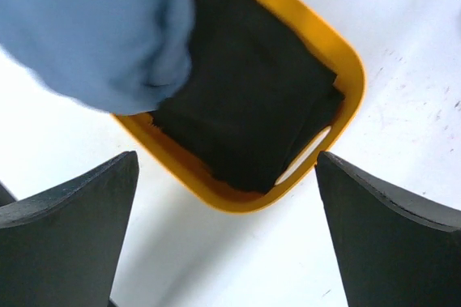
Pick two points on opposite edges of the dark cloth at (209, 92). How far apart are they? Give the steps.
True span ≈ 17.3 cm
Opposite edges: (170, 137), (275, 18)
Span in the image = √((275 - 170)² + (137 - 18)²) = 159 px
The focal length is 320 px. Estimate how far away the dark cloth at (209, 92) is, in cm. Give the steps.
Depth = focal length · true span / span in the image = 320 · 17.3 / 159 = 34.8 cm
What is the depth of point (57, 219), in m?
0.080
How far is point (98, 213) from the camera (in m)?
0.104
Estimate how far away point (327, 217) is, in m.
0.134
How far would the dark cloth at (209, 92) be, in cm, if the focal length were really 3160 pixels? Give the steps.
Depth = focal length · true span / span in the image = 3160 · 17.3 / 159 = 343.8 cm
